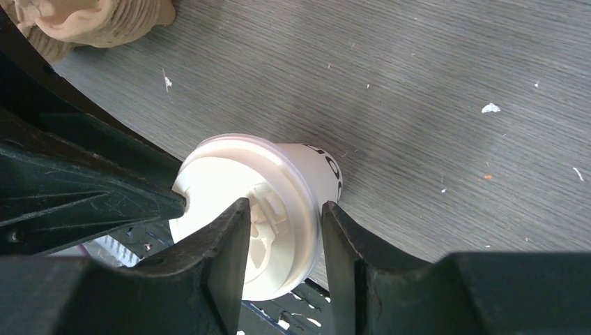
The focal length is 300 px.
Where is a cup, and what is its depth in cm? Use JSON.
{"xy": [286, 176], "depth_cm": 14.1}
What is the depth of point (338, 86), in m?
0.236
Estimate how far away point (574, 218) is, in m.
0.192
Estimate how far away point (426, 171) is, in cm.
22.2
